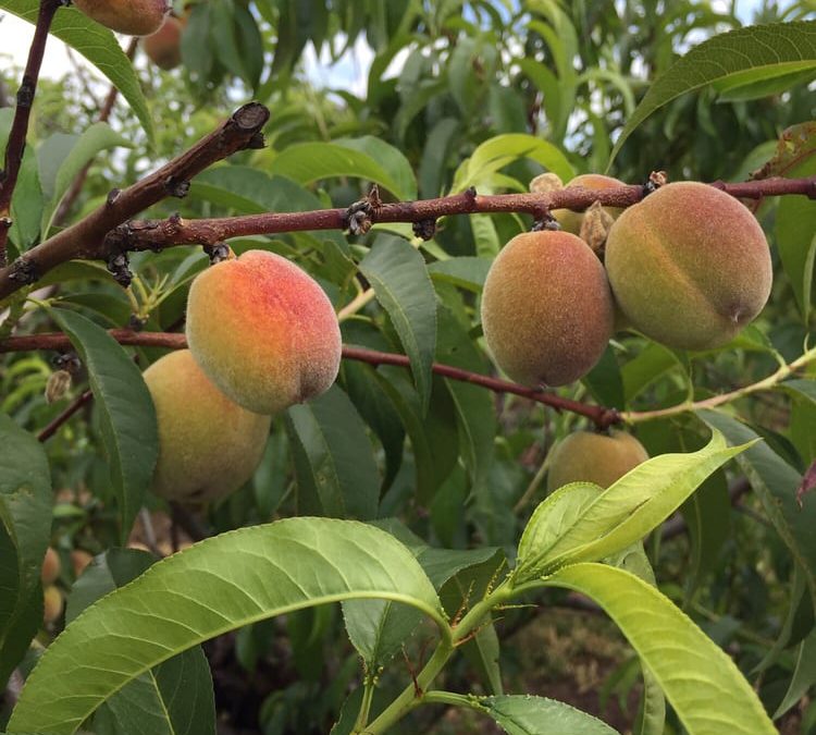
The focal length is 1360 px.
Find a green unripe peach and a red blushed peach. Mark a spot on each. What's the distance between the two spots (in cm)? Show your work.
Green unripe peach: pixel (689, 265), depth ≈ 40.3 cm
Red blushed peach: pixel (263, 331), depth ≈ 38.5 cm
Difference in the image plane ≈ 12.6 cm
Depth difference = 40.3 - 38.5 = 1.8 cm
Straight-line distance = sqrt(difference in the image plane^2 + depth difference^2) = sqrt(12.6^2 + 1.8^2) = 12.7 cm
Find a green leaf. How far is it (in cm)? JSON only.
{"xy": [118, 412], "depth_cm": 42.7}
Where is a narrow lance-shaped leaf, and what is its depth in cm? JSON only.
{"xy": [616, 509], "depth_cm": 32.8}
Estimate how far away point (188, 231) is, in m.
0.381
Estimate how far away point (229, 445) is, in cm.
46.0
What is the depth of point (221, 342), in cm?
38.6
